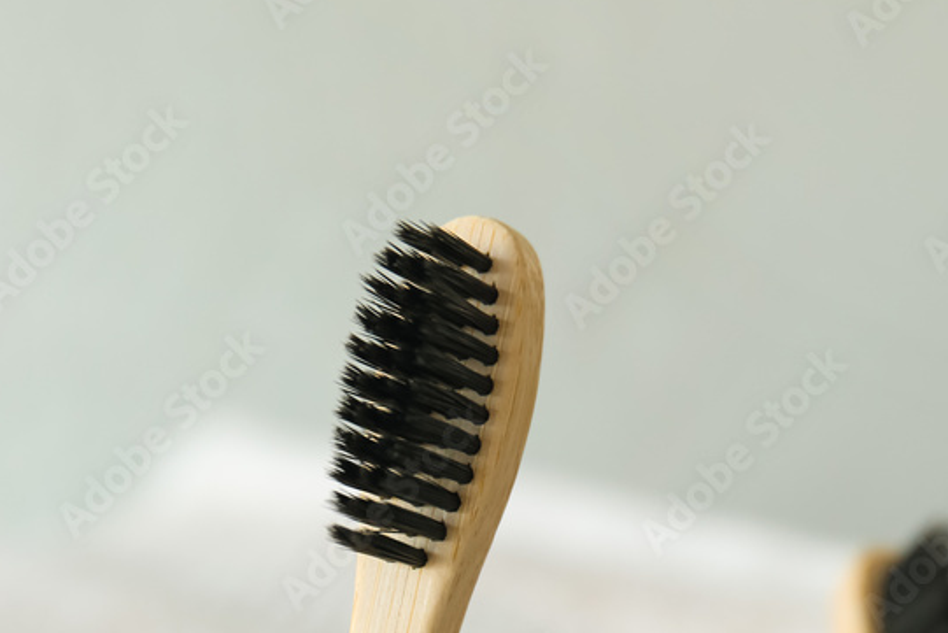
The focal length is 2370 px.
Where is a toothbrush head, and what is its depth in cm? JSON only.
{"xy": [414, 393], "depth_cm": 19.1}
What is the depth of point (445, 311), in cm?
18.5
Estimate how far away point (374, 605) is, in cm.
19.0
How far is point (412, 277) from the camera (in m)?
0.19
